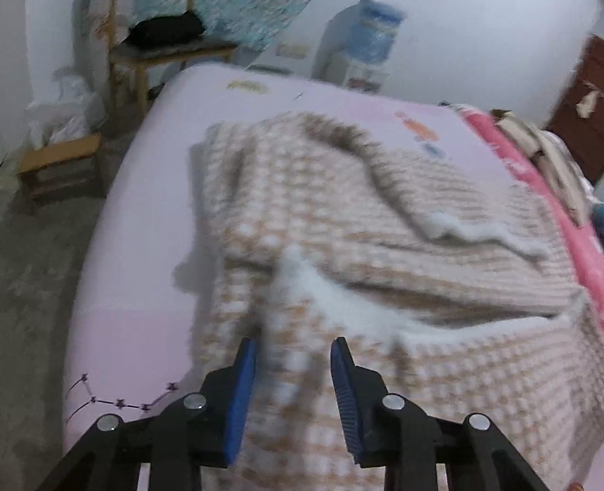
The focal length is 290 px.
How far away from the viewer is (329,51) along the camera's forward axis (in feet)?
4.76

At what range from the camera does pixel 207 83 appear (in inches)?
13.83

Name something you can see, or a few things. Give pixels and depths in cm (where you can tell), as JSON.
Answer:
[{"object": "pink table", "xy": [138, 224], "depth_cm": 17.7}, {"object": "water dispenser", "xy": [369, 40]}, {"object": "low stool", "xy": [62, 163], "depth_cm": 62.0}, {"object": "wooden chair", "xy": [157, 54], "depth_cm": 68.2}, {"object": "large beige-and-white houndstooth garment", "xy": [383, 267], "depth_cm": 16.1}]

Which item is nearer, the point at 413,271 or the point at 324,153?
the point at 413,271

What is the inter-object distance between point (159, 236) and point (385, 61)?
1.69 metres

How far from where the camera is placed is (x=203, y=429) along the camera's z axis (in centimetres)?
5.8

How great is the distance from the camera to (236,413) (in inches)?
2.70

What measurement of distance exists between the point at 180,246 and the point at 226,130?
0.10m

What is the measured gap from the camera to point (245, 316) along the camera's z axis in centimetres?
13.3

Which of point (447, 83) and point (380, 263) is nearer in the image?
point (380, 263)

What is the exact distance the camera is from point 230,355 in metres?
0.12

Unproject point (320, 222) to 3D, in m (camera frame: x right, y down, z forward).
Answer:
(0.011, -0.014, 0.176)

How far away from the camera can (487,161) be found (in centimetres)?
41.9

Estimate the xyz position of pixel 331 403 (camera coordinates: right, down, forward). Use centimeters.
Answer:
(1.4, 7.2, 11.9)

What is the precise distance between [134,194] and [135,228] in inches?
1.47

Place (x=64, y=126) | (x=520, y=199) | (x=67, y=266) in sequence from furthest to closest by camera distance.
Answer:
(x=64, y=126), (x=67, y=266), (x=520, y=199)

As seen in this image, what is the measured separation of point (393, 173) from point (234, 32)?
1482 millimetres

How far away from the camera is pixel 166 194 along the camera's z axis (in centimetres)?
20.0
